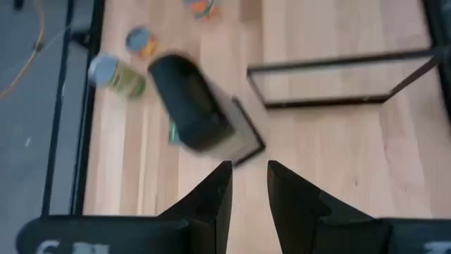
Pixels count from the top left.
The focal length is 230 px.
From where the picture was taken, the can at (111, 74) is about 44.3 centimetres away.
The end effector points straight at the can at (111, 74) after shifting 23.8 centimetres to the left and 0.5 centimetres up.
